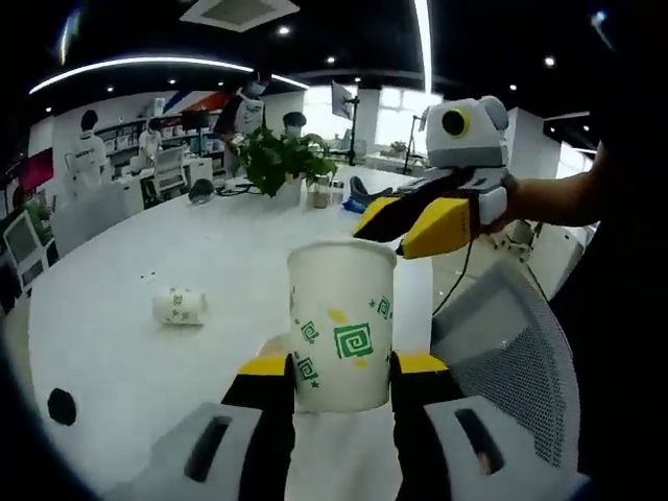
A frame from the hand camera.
<question>I need the width of the upright paper cup near column 341, row 324. [millimetres] Leave out the unit.</question>
<answer>49</answer>
<question>Compute the depth of the potted plant near column 277, row 157 in camera coordinates. [millimetres] Leave out the unit.</question>
<answer>672</answer>
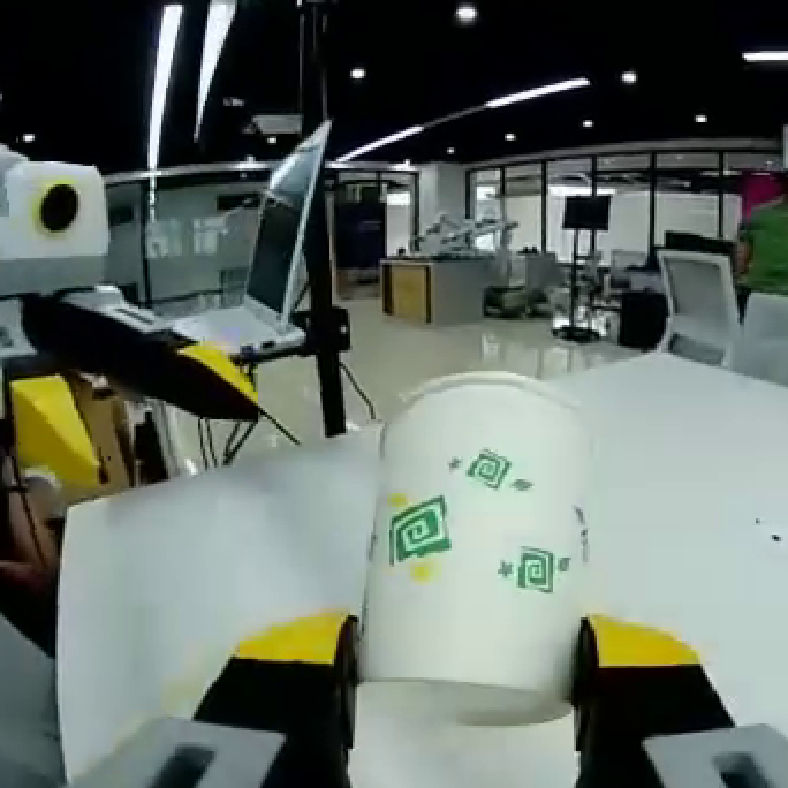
<question>I need the width of the cup near column 471, row 542. [millimetres] Leave out the unit.</question>
<answer>52</answer>
<question>Compute the depth of the cup near column 471, row 542 in camera coordinates. [millimetres] Leave out the unit.</question>
<answer>100</answer>
